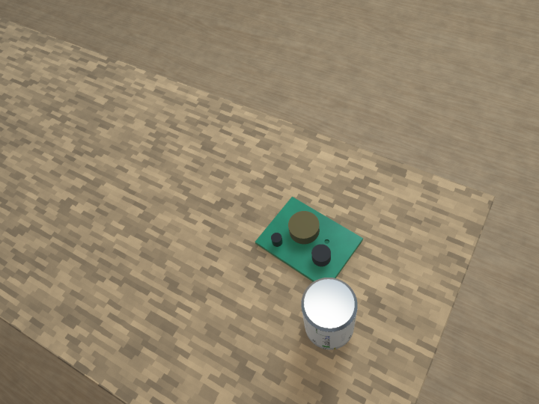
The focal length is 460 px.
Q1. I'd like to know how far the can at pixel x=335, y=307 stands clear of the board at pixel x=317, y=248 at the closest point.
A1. Approx. 1.7 centimeters

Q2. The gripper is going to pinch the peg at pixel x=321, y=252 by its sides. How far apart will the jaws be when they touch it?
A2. Approx. 3.1 centimeters

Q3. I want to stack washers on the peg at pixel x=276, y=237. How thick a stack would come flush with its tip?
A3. Approx. 1.7 centimeters

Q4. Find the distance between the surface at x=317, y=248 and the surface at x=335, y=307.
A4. Approx. 14.8 centimeters

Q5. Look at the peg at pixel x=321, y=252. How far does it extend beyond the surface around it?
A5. Approx. 2.0 centimeters

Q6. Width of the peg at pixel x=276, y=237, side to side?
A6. Approx. 1.8 centimeters

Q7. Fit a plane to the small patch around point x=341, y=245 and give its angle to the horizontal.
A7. Approx. 0°

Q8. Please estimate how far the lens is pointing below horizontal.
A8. Approx. 59°

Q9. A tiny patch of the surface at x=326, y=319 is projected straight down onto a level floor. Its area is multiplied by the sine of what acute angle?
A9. Approx. 90°

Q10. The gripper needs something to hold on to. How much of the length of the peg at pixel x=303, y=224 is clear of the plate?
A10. Approx. 2.2 centimeters

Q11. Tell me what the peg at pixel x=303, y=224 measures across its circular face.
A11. Approx. 5.1 centimeters

